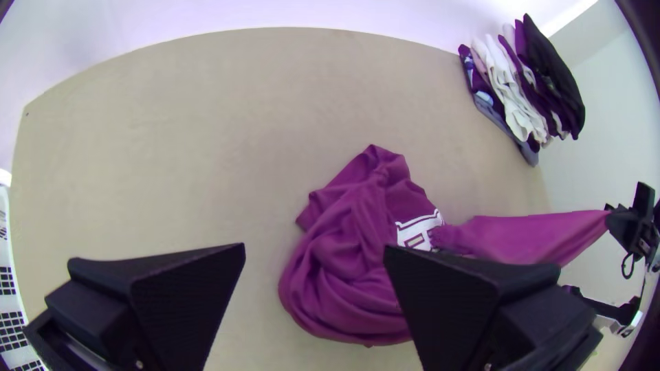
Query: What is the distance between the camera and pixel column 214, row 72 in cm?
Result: 25.0 centimeters
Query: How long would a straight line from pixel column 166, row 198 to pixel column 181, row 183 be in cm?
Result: 2.3 centimeters
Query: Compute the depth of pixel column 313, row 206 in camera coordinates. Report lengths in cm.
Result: 22.8 centimeters
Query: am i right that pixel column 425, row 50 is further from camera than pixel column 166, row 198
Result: Yes
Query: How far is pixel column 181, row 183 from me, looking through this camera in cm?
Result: 21.3 centimeters
